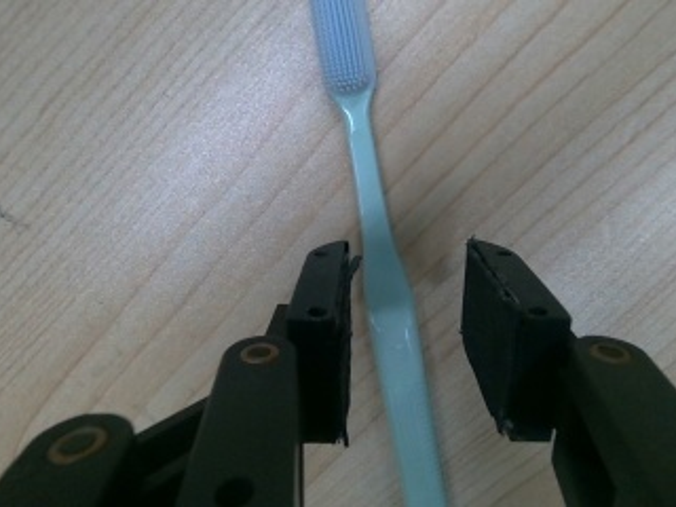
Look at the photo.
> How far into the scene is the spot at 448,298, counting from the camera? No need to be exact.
The spot at 448,298 sits about 122 mm away.
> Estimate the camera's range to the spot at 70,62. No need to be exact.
That's 112 mm.
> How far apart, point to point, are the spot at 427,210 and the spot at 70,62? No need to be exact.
Close to 93 mm.
